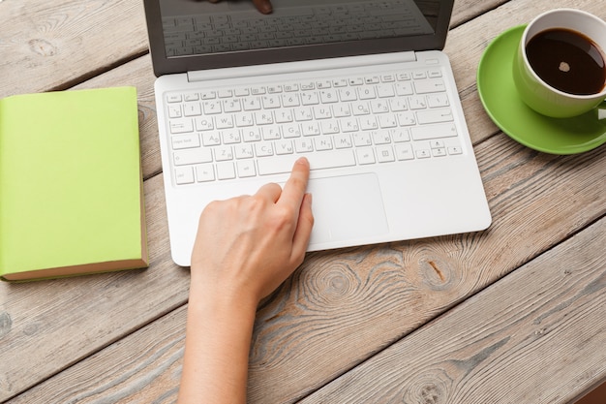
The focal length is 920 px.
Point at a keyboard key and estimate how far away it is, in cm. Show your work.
Position in the image: (434, 132)
Edges: (410, 134), (456, 130)
Apparent size = √((456 − 410)² + (134 − 130)²) = 46 px
Physical size ≈ 4.4 cm
Depth = focal length × physical size ÷ apparent size = 920 × 4.4 ÷ 46 = 88.0 cm
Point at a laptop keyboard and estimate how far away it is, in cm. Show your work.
Position in the image: (310, 126)
Edges: (170, 138), (452, 114)
Apparent size = √((452 − 170)² + (138 − 114)²) = 283 px
Physical size ≈ 27.1 cm
Depth = focal length × physical size ÷ apparent size = 920 × 27.1 ÷ 283 = 88.1 cm
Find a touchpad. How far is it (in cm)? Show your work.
Position in the image: (347, 208)
Edges: (314, 216), (381, 201)
Apparent size = √((381 − 314)² + (216 − 201)²) = 69 px
Physical size ≈ 6.5 cm
Depth = focal length × physical size ÷ apparent size = 920 × 6.5 ÷ 69 = 86.7 cm
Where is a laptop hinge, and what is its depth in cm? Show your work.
Position in the image: (299, 67)
Edges: (187, 77), (415, 55)
Apparent size = √((415 − 187)² + (77 − 55)²) = 229 px
Physical size ≈ 22.3 cm
Depth = focal length × physical size ÷ apparent size = 920 × 22.3 ÷ 229 = 89.6 cm
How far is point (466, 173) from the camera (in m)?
0.88
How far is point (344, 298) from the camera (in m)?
0.85
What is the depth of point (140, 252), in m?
0.82
